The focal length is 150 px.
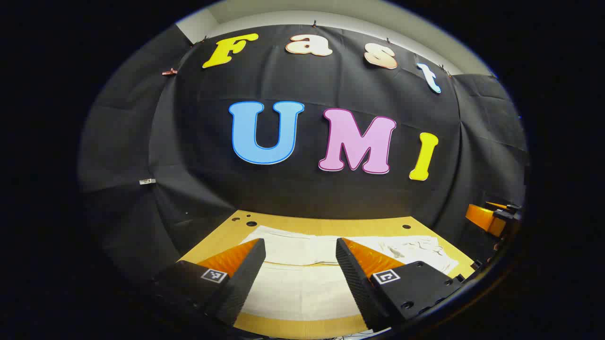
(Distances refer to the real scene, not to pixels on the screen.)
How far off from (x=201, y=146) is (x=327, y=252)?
772 millimetres

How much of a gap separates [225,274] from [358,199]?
28.70 inches

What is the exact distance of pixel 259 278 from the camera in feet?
1.09

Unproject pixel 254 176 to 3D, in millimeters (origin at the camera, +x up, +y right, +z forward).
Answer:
(-19, -224, 681)

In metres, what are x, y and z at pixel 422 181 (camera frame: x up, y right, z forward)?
(-0.052, 0.670, 0.647)

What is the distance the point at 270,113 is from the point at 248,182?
1.250 feet

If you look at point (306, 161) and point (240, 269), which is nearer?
point (240, 269)

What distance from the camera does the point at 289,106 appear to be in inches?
22.37

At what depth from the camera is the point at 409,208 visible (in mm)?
719

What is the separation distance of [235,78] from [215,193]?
68.5cm

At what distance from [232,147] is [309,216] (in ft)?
1.82

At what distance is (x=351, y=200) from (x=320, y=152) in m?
0.32

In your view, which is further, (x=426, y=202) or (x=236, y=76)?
(x=426, y=202)

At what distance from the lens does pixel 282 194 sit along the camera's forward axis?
723mm

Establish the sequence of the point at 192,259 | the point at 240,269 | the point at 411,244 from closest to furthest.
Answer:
the point at 240,269, the point at 192,259, the point at 411,244

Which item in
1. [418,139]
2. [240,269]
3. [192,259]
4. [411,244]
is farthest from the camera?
[418,139]

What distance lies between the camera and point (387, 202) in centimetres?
71.2

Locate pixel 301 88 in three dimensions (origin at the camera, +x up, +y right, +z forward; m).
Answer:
(0.410, -0.003, 0.551)

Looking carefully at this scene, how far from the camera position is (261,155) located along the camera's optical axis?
0.62 m

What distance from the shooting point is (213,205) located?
743 mm

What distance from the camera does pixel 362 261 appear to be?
97 millimetres

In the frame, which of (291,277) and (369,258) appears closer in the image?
(369,258)

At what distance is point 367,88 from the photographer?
0.54m
